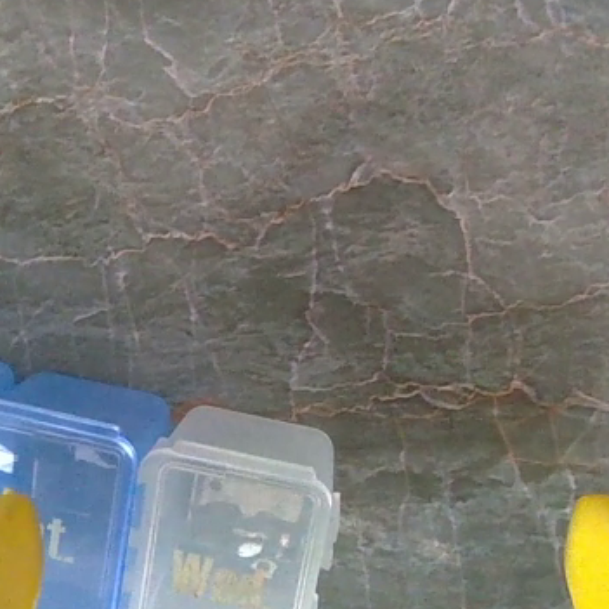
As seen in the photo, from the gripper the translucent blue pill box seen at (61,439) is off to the left.
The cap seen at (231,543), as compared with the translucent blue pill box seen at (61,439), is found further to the right in the image.
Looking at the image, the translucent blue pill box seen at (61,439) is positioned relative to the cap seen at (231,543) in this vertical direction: up.
